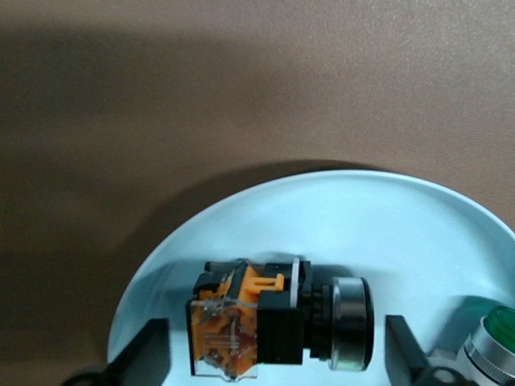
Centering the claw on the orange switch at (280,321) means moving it 0.3cm right and 1.8cm up.
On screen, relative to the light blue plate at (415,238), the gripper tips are lower.
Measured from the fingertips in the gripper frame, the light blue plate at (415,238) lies 5.6cm right, 4.1cm up and 0.9cm back.
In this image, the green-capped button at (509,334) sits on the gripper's right.
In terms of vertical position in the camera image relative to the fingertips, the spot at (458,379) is further down.
